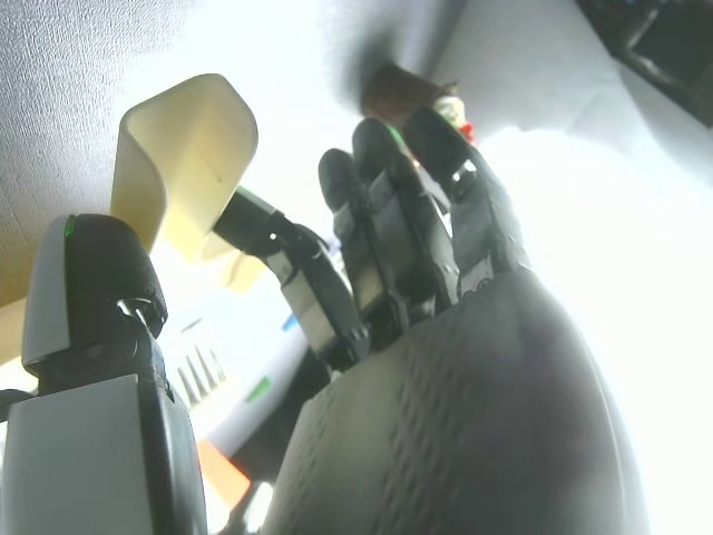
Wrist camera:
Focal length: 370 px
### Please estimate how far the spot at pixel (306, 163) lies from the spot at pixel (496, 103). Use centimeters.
17.4cm

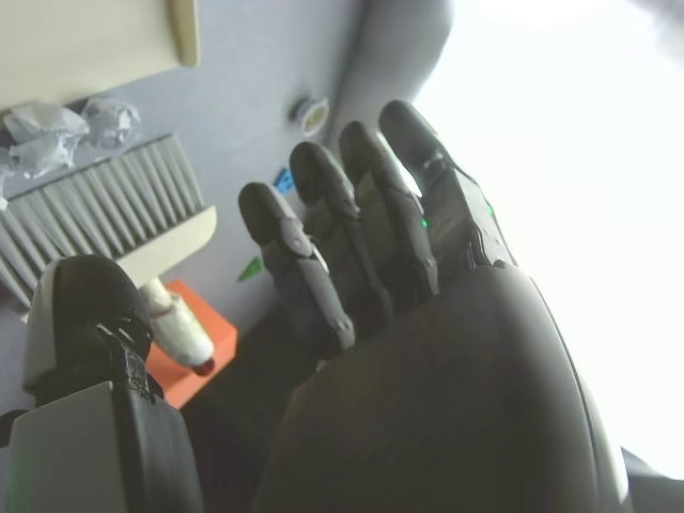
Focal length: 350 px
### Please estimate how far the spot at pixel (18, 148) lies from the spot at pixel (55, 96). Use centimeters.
3.5cm

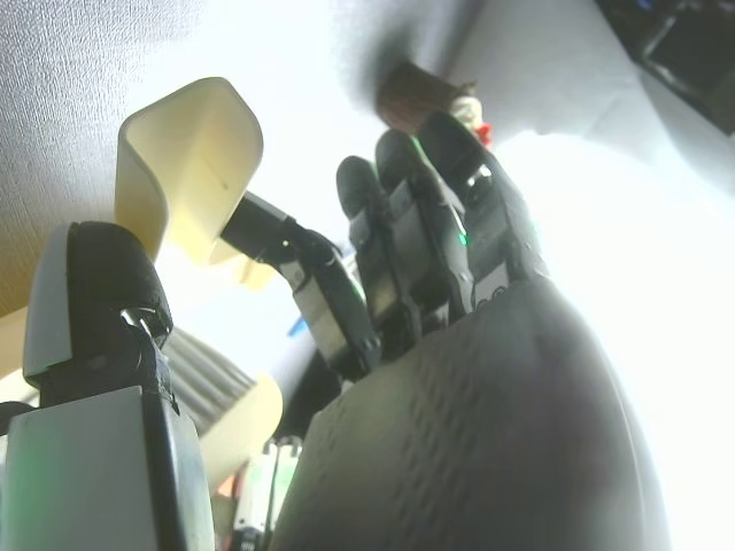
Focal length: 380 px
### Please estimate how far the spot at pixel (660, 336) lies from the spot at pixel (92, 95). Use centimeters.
42.1cm

